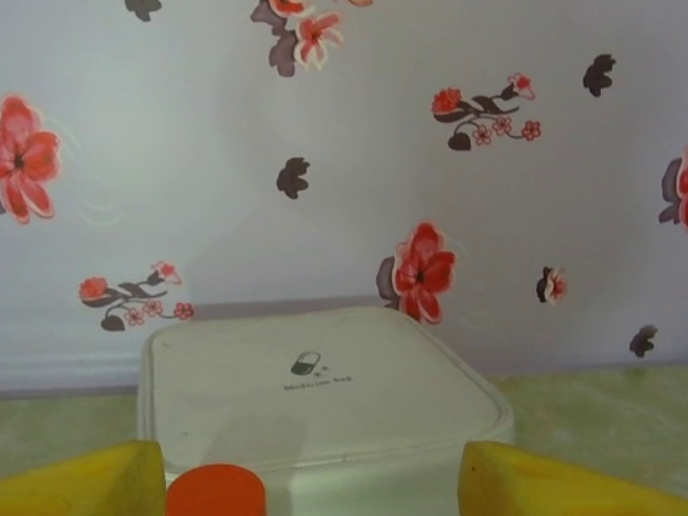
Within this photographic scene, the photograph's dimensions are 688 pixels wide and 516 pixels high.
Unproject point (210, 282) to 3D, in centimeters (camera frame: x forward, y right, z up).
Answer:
(58.2, -14.0, -2.5)

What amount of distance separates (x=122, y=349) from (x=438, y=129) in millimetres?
404

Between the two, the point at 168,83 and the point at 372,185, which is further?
the point at 372,185

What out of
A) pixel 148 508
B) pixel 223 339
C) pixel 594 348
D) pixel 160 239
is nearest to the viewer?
pixel 148 508

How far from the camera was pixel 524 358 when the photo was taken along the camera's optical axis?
672mm

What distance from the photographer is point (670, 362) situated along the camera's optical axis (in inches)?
27.87

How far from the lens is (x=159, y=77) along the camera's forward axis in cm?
52.1

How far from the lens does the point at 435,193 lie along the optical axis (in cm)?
60.0

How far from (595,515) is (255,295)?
0.54m

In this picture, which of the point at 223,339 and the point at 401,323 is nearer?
the point at 223,339

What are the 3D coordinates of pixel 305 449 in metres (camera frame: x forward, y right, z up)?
(0.346, -0.024, -0.118)

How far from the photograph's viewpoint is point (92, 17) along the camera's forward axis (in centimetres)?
49.7

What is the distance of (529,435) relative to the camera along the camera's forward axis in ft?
1.75

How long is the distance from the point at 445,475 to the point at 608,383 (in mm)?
356

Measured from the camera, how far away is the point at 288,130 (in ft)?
1.82

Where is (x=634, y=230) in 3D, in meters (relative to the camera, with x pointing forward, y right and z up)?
(0.653, 0.326, 0.031)

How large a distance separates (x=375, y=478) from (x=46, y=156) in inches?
16.62

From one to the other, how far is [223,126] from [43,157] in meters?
0.18

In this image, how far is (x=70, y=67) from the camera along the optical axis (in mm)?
504

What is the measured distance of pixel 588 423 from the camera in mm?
555

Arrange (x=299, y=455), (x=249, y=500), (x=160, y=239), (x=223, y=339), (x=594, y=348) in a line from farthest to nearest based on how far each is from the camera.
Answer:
(x=594, y=348), (x=160, y=239), (x=223, y=339), (x=299, y=455), (x=249, y=500)

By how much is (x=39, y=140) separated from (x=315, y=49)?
0.28 metres

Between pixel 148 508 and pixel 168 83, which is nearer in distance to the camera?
pixel 148 508
